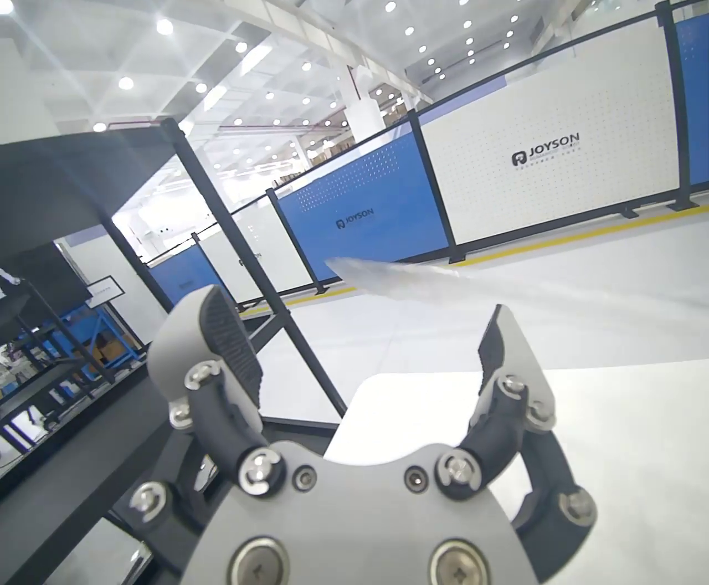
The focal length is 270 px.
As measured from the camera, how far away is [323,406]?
52.19 inches

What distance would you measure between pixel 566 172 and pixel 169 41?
4.967 metres

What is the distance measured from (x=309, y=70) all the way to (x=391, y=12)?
5.417ft

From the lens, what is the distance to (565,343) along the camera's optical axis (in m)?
1.101

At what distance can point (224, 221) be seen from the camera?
0.438 metres

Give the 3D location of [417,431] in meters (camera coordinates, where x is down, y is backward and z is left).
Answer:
(0.155, -0.293, -0.063)

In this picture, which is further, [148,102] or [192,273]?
[148,102]

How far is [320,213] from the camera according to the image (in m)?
2.545

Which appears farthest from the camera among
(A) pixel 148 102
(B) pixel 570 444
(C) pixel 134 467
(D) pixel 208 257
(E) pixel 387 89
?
(E) pixel 387 89

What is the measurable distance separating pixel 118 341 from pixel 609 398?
10.188 feet

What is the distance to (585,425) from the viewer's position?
22.4 centimetres

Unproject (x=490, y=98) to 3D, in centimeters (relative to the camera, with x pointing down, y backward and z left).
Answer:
(-128.5, -168.1, -84.9)

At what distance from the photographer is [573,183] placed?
1.752m

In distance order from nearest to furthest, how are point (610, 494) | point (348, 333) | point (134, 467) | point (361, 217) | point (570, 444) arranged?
point (610, 494) < point (570, 444) < point (134, 467) < point (348, 333) < point (361, 217)

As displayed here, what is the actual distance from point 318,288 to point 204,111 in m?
4.099

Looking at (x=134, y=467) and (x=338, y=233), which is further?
(x=338, y=233)

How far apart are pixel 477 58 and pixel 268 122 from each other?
162.50 inches

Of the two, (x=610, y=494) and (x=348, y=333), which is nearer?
(x=610, y=494)

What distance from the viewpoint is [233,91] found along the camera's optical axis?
4318 mm

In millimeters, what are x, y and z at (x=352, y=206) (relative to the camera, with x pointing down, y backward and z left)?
(-781, -2403, 83)

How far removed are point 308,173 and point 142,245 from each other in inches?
135.46

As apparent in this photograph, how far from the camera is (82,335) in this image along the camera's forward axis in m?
1.998

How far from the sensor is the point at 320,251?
9.109 ft
